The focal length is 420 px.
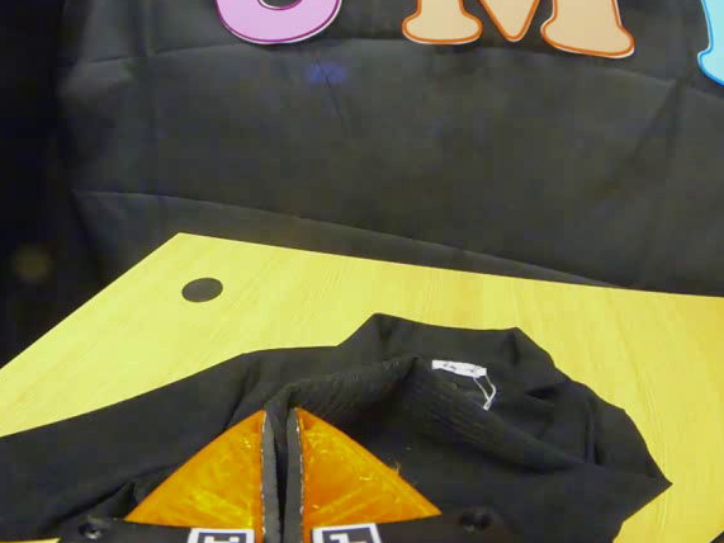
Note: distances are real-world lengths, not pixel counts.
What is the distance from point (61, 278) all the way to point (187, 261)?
2.333 feet

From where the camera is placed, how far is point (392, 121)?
0.656 meters

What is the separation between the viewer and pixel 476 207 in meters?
0.683

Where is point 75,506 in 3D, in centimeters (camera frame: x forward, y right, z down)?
(20.6, -19.8, 20.4)

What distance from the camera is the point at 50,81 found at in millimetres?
724

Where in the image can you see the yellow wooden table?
(649, 345)

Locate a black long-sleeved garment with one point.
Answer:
(548, 434)

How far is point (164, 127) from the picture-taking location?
0.800m

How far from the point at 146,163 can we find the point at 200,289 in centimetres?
55.2

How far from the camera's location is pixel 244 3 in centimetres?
60.7

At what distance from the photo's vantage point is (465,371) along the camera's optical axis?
15.44 inches

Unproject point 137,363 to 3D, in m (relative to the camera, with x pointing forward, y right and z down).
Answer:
(0.383, -0.230, 0.111)

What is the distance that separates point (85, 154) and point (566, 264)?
1.162 meters

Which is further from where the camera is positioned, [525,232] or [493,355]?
[525,232]

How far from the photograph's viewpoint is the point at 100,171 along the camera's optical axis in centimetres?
91.8

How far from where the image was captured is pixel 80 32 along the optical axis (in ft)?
2.273

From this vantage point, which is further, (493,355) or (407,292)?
(407,292)

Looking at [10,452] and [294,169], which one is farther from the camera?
[294,169]

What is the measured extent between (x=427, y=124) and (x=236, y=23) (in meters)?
0.418
